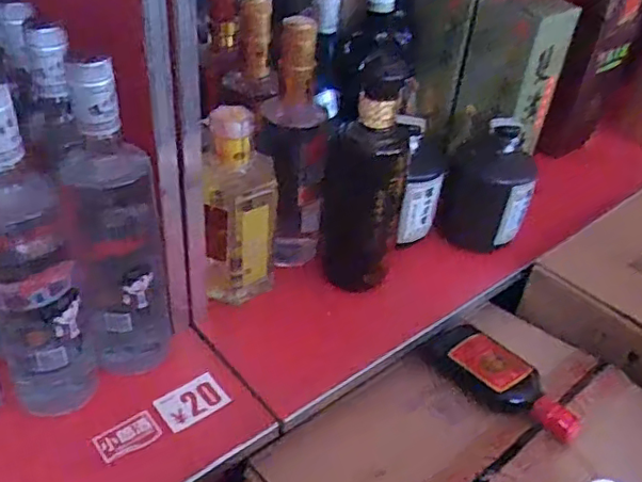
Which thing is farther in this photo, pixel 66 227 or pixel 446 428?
pixel 446 428

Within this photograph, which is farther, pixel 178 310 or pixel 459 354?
pixel 459 354

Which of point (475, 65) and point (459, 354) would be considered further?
point (475, 65)

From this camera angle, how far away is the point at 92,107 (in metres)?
0.424

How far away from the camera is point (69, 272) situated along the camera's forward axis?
46.8 centimetres

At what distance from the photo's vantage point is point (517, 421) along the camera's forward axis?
593 mm

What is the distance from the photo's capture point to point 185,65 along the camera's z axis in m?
0.465

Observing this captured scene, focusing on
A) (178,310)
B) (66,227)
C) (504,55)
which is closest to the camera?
(66,227)

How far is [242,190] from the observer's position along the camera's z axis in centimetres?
59.2

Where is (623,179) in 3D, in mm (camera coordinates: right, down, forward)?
(565, -115, 1165)

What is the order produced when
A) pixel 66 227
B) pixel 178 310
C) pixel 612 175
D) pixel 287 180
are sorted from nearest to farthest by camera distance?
pixel 66 227 → pixel 178 310 → pixel 287 180 → pixel 612 175

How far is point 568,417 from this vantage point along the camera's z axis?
23.05 inches

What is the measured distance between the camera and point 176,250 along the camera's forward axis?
55.7cm

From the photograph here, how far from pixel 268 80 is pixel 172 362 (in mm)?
306

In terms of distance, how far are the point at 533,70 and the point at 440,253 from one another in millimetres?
241

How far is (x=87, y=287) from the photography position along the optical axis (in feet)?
1.592

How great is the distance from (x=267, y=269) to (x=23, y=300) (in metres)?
0.245

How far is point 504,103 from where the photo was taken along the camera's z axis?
0.742 meters

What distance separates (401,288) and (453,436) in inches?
9.26

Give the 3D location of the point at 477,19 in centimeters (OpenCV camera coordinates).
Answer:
(18.4, -26.1, 73.5)

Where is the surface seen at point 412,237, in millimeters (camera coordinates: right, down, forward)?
(106, -4, 723)

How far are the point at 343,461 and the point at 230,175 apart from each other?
0.307 meters

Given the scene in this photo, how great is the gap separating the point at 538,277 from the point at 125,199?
0.485 m
